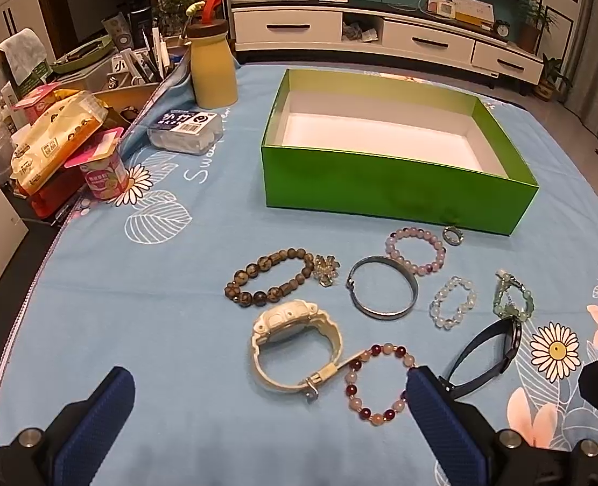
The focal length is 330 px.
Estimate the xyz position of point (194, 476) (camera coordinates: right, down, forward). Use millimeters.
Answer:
(-67, 154, 171)

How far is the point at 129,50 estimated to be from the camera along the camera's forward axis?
0.415 metres

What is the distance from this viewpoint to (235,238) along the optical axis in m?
0.307

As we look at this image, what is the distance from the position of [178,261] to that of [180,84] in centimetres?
29.6

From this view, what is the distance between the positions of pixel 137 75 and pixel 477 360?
569 mm

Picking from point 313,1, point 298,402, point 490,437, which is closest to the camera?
point 490,437

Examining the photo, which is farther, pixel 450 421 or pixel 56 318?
pixel 56 318

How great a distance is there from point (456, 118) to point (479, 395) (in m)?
0.384

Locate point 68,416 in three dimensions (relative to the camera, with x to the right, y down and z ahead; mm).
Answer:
(-62, 46, 64)

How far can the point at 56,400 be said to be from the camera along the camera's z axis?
0.193 m

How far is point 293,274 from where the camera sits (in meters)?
0.282

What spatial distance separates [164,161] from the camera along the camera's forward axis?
1.259 feet

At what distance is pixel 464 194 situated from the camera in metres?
0.290

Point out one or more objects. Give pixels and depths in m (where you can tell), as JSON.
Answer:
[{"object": "metal bangle", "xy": [382, 293]}, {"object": "empty green box", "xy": [388, 191], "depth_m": 0.301}, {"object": "yellow bottle", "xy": [213, 70], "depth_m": 0.439}, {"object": "white watch", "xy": [296, 345], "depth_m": 0.240}, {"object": "red-and-pink bracelet", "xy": [377, 382]}, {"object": "black watch", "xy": [487, 358], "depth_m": 0.232}]

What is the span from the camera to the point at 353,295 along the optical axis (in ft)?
0.869

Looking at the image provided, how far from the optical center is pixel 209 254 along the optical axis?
0.293 m

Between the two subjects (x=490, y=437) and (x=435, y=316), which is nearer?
(x=490, y=437)

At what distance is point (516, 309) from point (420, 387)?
230 mm
